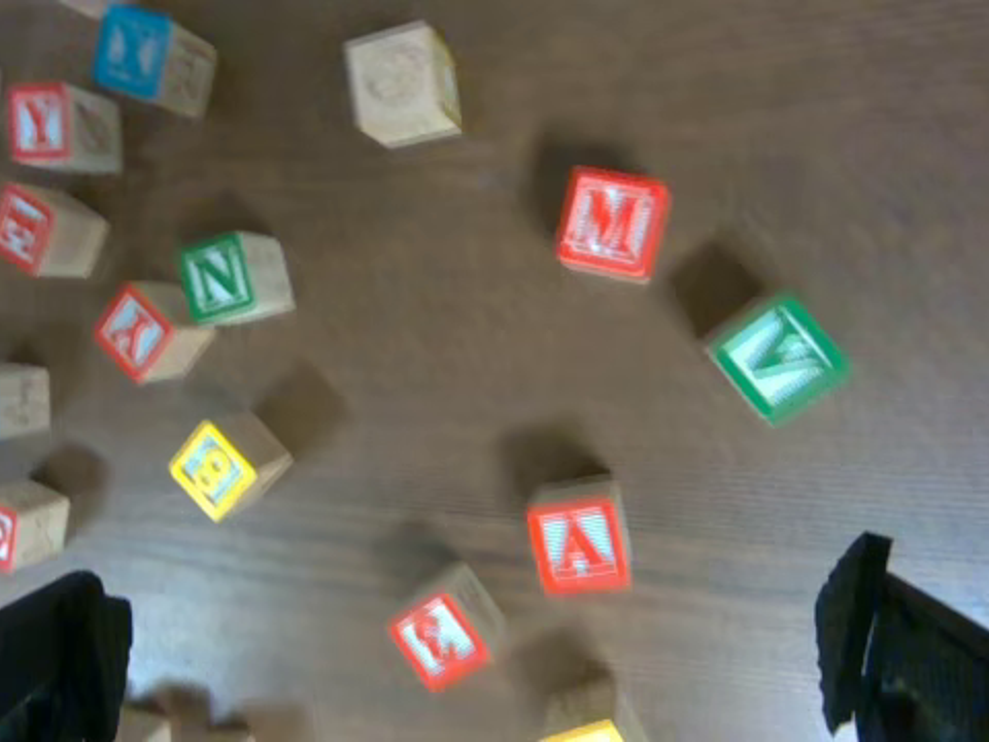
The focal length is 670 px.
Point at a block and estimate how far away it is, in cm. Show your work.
Pixel: (396, 60)
Endpoints: (352, 95), (453, 75)
Size in the image = sqrt((453 - 352)**2 + (95 - 75)**2) = 103 px
Real size ~ 3.8 cm
Distance = focal length * real size / size in the image = 670 * 3.8 / 103 = 24.7 cm
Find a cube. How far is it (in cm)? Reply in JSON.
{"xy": [153, 60], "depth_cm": 26.0}
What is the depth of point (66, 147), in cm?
27.7
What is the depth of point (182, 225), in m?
0.299
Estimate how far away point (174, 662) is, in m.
0.325
